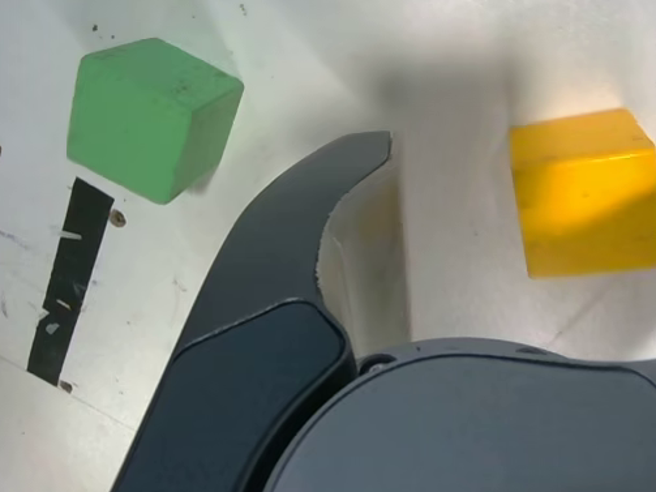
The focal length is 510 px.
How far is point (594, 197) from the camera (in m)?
0.149
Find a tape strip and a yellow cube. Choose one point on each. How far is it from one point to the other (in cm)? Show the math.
Tape strip: at (68, 281), depth ≈ 26.1 cm
Yellow cube: at (583, 192), depth ≈ 14.9 cm
Offset in the image plane ≈ 23.0 cm
Depth offset = 26.1 − 14.9 = 11.2 cm
Straight-line distance = √(offset in the image plane² + depth offset²) = √(23.0² + 11.2²) = 25.6 cm
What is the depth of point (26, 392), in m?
0.307
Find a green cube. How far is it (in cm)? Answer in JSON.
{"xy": [151, 116], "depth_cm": 16.5}
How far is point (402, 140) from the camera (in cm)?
19.6
